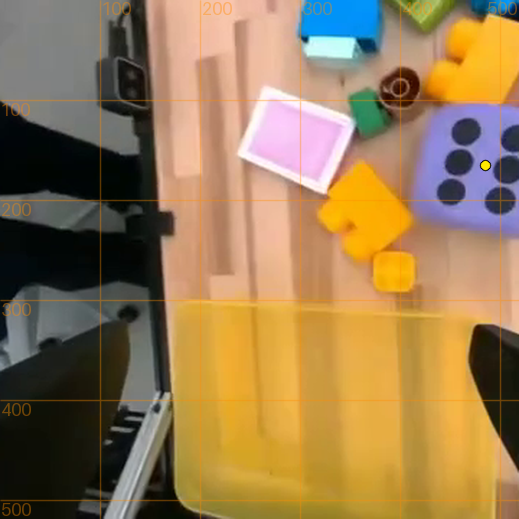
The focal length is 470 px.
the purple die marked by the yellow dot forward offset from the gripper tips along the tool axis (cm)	19.8
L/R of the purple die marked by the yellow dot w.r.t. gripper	right
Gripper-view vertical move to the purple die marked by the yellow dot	up
